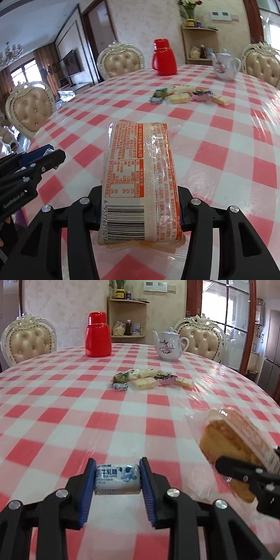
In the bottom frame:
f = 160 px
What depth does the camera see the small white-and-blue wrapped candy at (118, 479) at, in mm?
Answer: It's about 109 mm away.
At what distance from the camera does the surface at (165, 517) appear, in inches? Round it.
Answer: I'd estimate 3 in.
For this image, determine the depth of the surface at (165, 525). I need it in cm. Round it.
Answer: 7 cm from the camera.
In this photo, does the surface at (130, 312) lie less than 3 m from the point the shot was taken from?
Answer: yes
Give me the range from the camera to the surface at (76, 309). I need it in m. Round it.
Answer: The depth is 1.17 m.
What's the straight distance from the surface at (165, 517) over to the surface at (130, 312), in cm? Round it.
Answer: Around 172 cm.
